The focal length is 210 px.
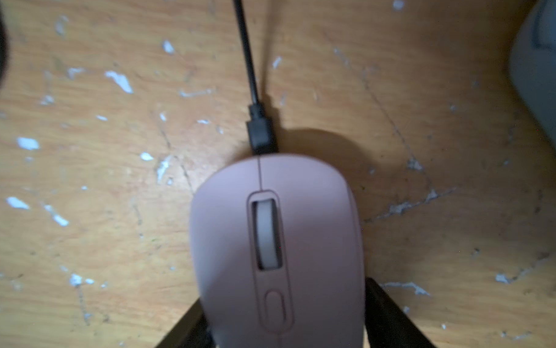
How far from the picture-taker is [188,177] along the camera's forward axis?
0.087 meters

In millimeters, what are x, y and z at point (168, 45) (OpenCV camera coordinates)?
(-39, -42, 74)

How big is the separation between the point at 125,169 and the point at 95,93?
28 mm

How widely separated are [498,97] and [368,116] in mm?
46

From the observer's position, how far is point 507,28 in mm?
64

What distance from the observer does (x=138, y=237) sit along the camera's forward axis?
97 millimetres

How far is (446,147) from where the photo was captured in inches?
2.97

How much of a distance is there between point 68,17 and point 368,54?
104mm

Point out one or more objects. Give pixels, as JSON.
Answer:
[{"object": "black cable plug", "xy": [260, 131]}, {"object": "pink wireless mouse", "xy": [308, 231]}]

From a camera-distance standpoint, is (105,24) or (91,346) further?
(91,346)

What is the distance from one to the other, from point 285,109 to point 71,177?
0.095 meters

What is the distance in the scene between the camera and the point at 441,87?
0.070m

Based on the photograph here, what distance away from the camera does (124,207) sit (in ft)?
0.305

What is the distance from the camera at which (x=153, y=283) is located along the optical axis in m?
0.103

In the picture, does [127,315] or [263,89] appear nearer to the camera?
[263,89]

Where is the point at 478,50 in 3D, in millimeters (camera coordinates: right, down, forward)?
(69, -39, 66)

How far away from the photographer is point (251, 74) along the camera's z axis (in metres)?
0.072
